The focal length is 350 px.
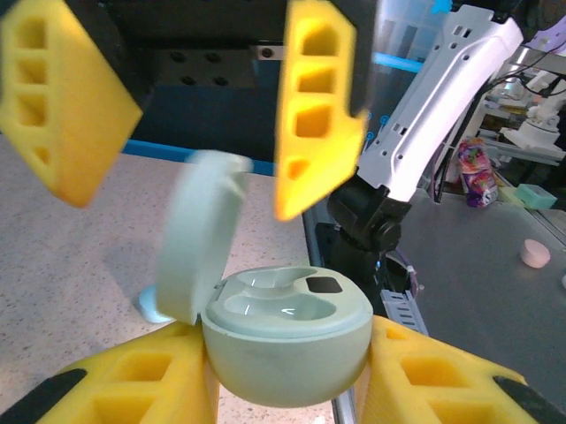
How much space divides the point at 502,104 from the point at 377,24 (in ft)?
5.976

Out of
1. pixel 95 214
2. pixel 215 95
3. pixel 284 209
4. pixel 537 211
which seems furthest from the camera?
pixel 537 211

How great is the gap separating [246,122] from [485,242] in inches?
19.91

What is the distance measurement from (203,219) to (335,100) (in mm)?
54

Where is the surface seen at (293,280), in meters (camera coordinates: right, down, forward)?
(0.003, 0.019, 0.093)

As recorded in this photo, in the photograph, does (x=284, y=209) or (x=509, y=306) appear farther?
(x=509, y=306)

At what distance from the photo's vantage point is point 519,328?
18.52 inches

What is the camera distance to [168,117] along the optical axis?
2.180 ft

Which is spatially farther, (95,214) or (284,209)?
(95,214)

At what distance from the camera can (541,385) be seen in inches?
15.72

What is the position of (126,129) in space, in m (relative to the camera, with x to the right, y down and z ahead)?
(-0.066, -0.035, 0.144)

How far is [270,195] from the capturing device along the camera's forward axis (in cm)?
60.8

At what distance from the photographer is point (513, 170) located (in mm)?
1243

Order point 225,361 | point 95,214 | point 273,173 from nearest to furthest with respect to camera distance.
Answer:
point 225,361 < point 95,214 < point 273,173

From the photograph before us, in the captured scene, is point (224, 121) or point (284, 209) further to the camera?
point (224, 121)

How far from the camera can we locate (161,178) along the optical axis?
580mm

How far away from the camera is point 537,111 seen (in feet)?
3.585

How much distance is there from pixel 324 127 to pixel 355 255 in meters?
0.344

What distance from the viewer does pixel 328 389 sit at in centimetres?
6.5

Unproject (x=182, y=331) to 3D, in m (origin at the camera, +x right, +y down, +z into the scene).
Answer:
(-0.022, 0.026, 0.075)

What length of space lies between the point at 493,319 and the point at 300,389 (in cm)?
51.7

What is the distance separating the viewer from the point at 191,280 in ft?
0.220

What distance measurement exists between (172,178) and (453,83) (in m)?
0.442
